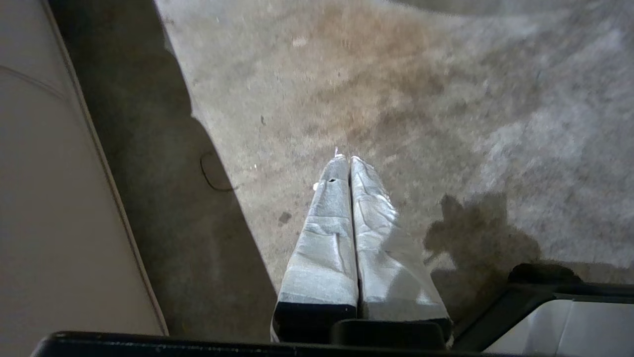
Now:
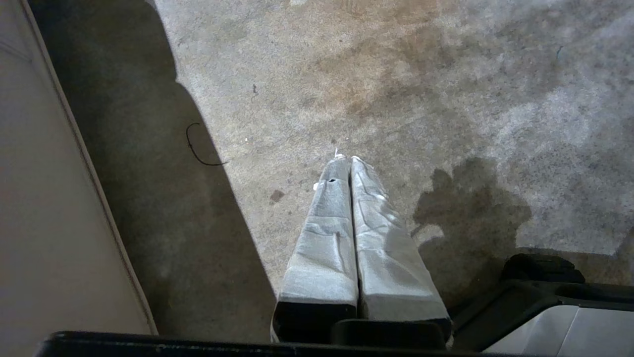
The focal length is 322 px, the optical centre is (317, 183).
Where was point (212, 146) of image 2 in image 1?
[224, 173]
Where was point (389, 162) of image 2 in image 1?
[389, 182]
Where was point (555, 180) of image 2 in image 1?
[549, 193]
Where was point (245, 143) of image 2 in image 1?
[255, 169]
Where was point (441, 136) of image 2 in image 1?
[436, 156]
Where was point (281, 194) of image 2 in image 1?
[289, 216]
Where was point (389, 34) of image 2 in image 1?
[383, 67]
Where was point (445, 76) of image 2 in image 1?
[436, 101]
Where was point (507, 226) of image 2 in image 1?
[507, 238]
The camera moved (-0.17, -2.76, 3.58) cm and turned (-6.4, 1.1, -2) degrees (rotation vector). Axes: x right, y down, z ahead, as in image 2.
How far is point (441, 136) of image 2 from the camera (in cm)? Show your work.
In image 1: (436, 156)
Lens distortion: small
With the camera's turn undone = (436, 156) rotated by (6.4, -1.1, 2) degrees = (432, 124)
Disparity in y = 124 - 136 = -12 px
Pixels from centre = 124 - 183 = -59 px
Depth = (focal length * move down - pixels from centre * move ahead) / disparity = (322 * (-2.76) - (-59) * 3.58) / (-12) = (-888.72 - (-211.22)) / (-12) = -677.5 / (-12) = 56.5 cm
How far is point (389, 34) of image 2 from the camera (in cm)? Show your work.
In image 1: (383, 67)
Lens distortion: small
With the camera's turn undone = (383, 67) rotated by (6.4, -1.1, 2) degrees = (384, 27)
Disparity in y = 27 - 34 = -7 px, too small to triangulate
Estimated depth ~ 55.6 cm
